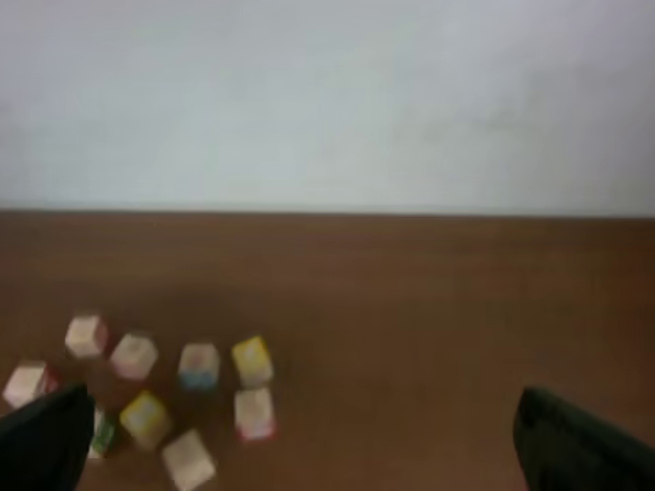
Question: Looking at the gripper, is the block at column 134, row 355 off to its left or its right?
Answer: left

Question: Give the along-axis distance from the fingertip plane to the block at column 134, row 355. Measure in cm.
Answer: 28.1 cm

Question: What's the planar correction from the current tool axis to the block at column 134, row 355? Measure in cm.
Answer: 16.9 cm to the left / 21.2 cm down

